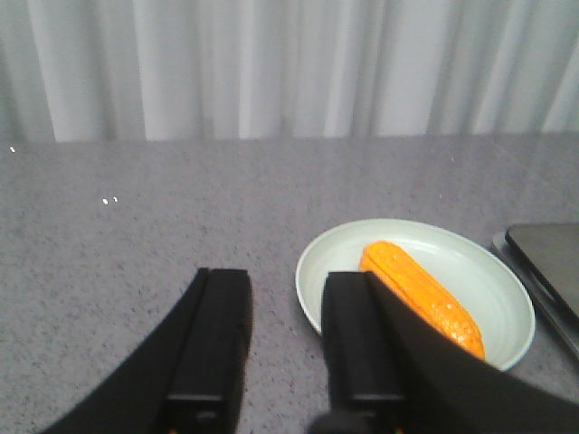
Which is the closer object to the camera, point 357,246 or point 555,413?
point 555,413

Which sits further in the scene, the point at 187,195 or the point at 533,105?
the point at 533,105

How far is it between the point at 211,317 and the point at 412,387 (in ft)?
0.134

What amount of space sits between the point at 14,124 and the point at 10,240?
0.292 meters

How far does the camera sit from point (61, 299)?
0.397m

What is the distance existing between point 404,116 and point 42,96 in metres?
0.556

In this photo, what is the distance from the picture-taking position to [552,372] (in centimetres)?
34.1

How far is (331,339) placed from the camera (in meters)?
0.093

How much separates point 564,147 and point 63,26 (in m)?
0.775

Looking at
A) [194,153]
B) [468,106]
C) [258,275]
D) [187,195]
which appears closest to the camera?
[258,275]

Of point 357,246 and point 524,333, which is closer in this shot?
point 524,333

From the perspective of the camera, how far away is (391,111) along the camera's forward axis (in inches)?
29.08

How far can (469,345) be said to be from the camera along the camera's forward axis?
0.329 m

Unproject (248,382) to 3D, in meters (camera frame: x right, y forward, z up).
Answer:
(-0.031, 0.328, -0.136)

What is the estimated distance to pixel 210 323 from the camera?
0.090 meters

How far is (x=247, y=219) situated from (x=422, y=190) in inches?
9.36

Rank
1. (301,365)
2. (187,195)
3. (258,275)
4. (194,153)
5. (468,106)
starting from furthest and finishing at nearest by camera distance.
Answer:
1. (468,106)
2. (194,153)
3. (187,195)
4. (258,275)
5. (301,365)

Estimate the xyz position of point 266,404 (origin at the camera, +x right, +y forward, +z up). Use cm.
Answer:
(-1.7, 31.3, -14.6)

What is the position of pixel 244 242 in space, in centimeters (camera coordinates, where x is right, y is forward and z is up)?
(-4.9, 47.5, -4.9)

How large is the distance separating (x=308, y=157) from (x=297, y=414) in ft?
1.356

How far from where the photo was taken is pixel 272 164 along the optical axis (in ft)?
2.106

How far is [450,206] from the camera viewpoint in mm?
553

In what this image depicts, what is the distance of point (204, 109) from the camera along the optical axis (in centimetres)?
70.3
